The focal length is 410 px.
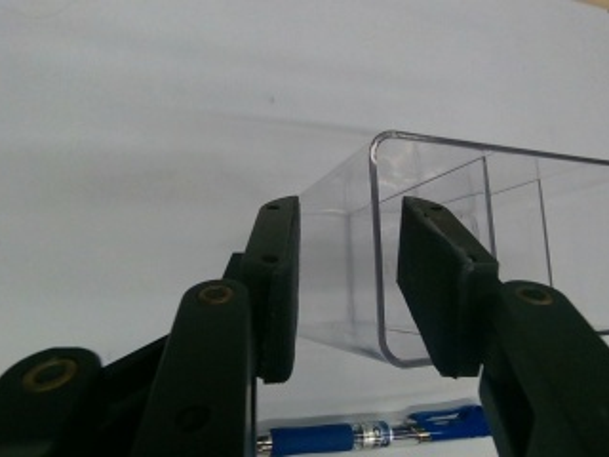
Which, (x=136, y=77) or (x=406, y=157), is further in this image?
(x=136, y=77)

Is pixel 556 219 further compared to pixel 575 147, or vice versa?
pixel 575 147

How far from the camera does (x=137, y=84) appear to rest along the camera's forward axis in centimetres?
19.2

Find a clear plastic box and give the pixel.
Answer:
(507, 237)

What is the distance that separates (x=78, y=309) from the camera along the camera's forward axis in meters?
0.170

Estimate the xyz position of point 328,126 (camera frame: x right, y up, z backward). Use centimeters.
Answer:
(1.3, 5.4, -21.9)

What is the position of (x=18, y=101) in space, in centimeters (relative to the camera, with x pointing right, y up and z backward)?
(-11.9, 5.3, -17.6)

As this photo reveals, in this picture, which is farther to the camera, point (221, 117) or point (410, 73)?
point (410, 73)

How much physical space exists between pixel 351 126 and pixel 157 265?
122 mm

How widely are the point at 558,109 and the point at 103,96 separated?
0.928ft

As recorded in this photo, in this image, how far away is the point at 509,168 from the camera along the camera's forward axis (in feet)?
0.436

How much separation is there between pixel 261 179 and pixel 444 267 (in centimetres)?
13.2

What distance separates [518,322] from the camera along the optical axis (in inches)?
2.57

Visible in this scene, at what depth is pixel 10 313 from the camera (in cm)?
16.3

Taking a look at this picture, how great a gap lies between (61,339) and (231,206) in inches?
3.44

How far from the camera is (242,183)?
20.0 centimetres

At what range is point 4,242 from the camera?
0.545 feet

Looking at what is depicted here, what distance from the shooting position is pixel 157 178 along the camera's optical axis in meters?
0.188
